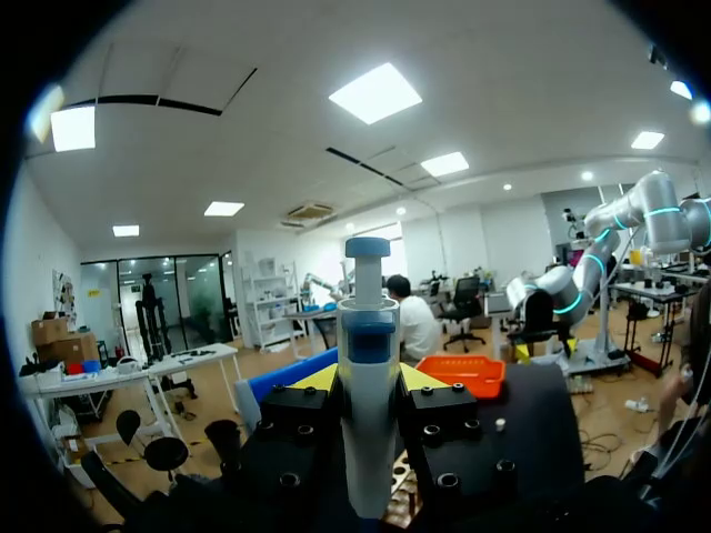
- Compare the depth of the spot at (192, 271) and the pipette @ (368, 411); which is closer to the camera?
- the pipette @ (368, 411)
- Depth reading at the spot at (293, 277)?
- 5.34m
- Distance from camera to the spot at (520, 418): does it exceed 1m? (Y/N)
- N
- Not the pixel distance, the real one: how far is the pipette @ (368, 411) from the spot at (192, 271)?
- 6.26m
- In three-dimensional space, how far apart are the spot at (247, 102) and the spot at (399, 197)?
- 3.29m
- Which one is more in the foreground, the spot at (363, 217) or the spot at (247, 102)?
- the spot at (247, 102)
